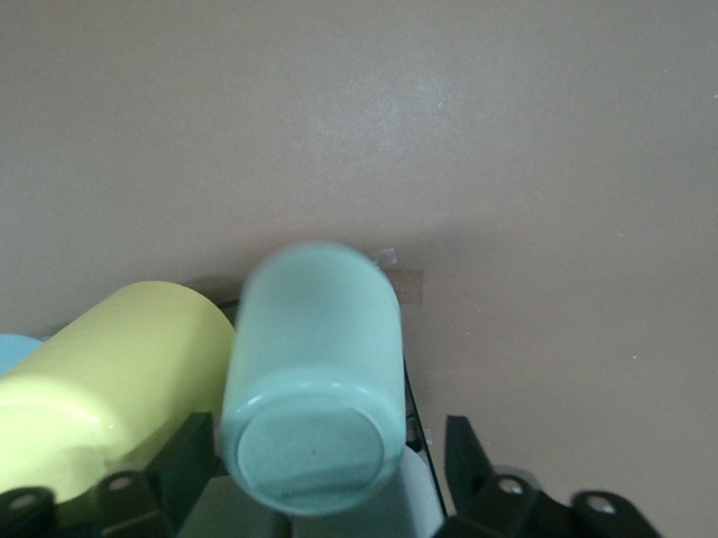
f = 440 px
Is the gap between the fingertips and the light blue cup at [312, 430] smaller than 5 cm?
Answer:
yes
